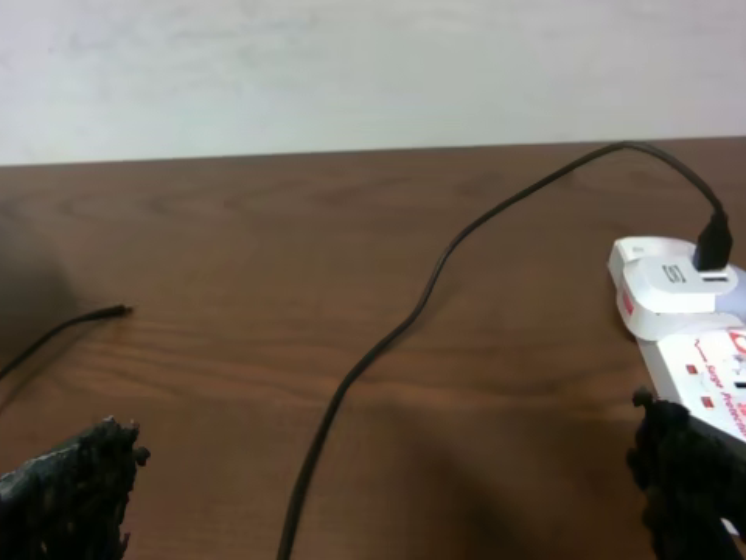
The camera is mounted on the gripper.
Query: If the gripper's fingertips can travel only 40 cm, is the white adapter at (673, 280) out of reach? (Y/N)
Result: N.
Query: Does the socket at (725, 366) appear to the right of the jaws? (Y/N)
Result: Y.
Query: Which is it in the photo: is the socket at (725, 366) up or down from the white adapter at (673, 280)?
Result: Down.
